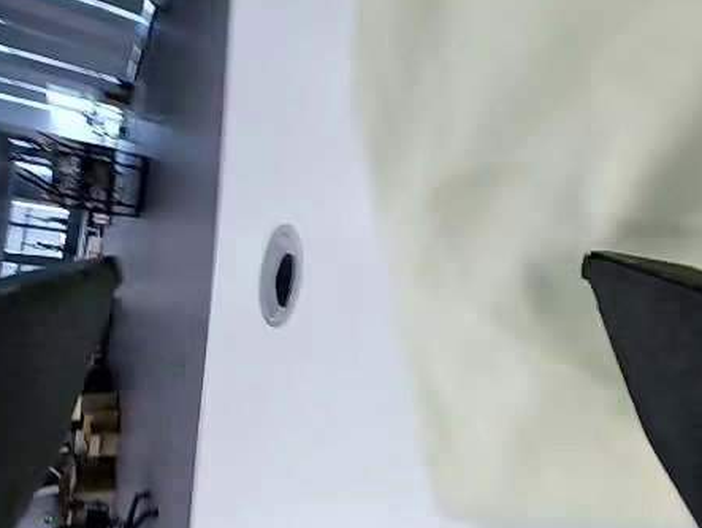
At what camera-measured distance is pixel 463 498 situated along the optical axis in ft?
0.539

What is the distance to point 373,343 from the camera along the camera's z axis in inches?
9.01

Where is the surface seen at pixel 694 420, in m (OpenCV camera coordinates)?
(0.047, 0.022, 0.063)

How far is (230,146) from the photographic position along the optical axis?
479mm

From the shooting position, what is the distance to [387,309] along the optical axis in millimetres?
220

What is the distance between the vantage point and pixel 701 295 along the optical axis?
0.060m

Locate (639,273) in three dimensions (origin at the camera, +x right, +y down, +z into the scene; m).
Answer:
(0.048, 0.002, 0.076)

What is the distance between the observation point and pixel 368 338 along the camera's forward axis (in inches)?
9.16

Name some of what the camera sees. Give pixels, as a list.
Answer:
- shirt [595, 94]

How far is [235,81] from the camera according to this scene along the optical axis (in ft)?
1.609

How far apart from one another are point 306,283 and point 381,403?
110mm

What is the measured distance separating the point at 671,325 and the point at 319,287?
0.759ft

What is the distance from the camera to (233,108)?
48.2cm
